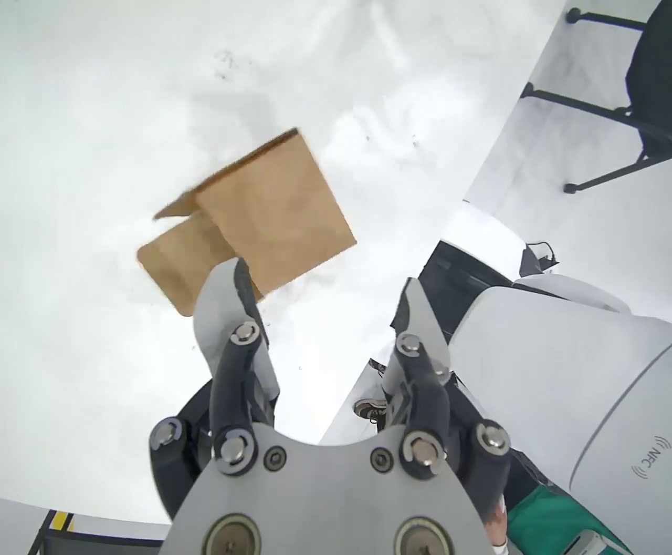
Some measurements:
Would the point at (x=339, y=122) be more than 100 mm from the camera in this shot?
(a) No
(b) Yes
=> (b) Yes
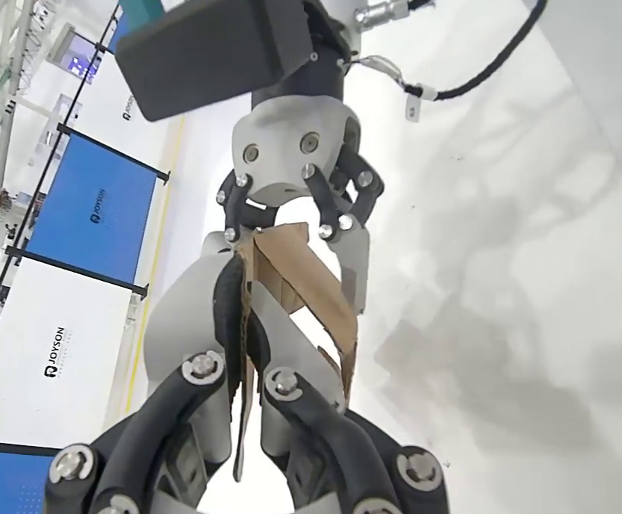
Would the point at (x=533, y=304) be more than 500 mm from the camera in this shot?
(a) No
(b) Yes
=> (a) No
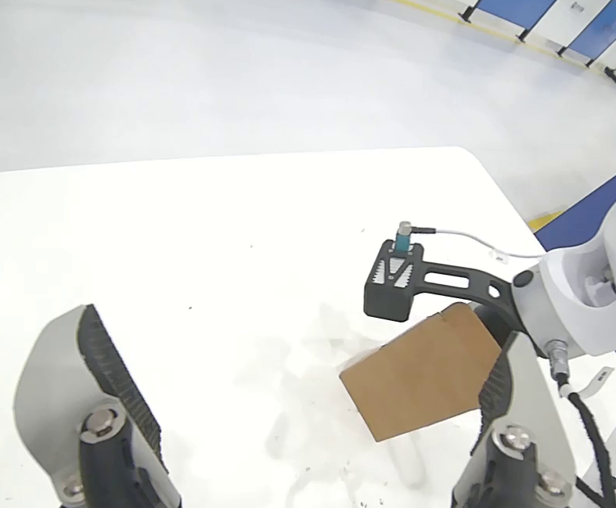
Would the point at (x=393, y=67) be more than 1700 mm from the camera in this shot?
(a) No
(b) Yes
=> (b) Yes
